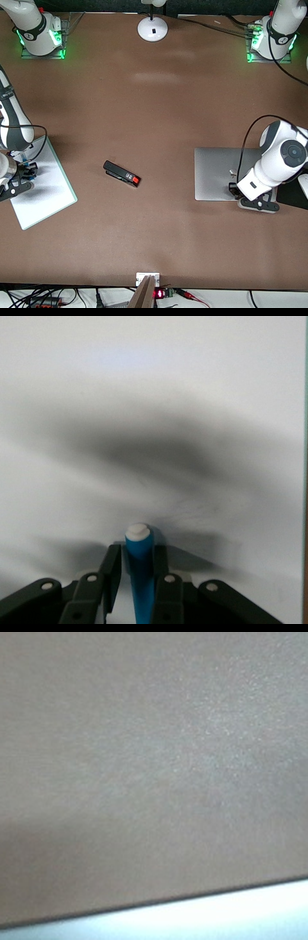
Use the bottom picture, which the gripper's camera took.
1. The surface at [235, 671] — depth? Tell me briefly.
Maybe 222 millimeters.
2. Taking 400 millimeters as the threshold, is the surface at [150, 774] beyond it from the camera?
Nope
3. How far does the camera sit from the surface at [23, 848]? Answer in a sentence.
The depth is 203 millimeters.
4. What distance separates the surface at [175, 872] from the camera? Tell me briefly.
215 millimeters or so.
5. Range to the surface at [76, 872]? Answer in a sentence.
It's 207 millimeters away.
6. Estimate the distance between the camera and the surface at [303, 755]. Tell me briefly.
Depth: 227 millimeters.
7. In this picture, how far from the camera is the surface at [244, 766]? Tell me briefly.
222 millimeters, roughly.
